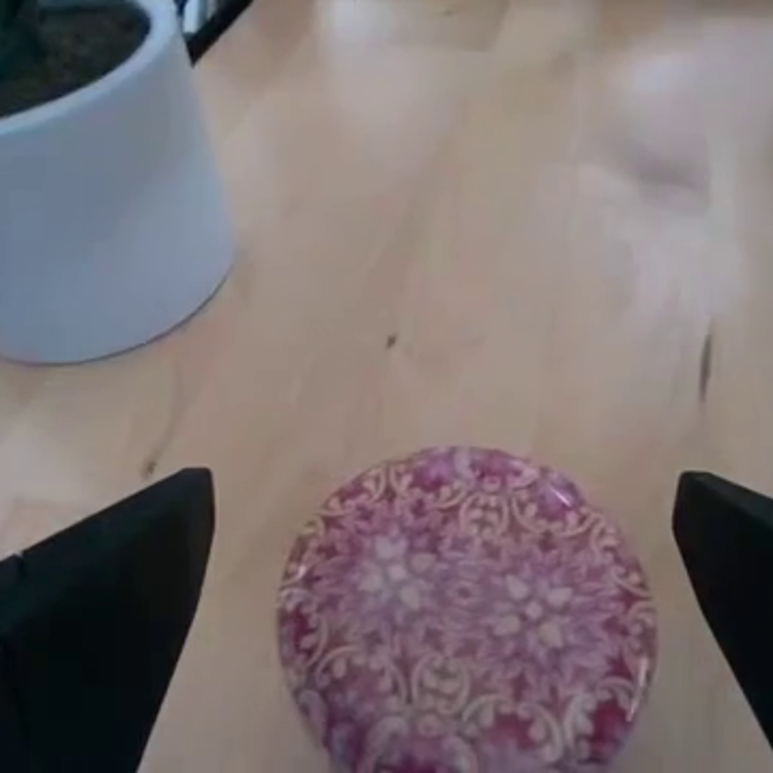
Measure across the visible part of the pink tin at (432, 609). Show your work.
True span ~ 6.0 cm
Edge pixels: (278, 609), (653, 609)
Apparent span = 653 - 278 = 375 px
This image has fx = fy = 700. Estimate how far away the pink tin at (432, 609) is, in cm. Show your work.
Depth = focal length * true span / apparent span = 700 * 6.0 / 375 = 11.2 cm
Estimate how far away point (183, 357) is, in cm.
20.9
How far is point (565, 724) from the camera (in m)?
0.101
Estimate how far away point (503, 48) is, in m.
0.321
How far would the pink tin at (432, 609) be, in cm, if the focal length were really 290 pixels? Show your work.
Depth = focal length * true span / apparent span = 290 * 6.0 / 375 = 4.6 cm
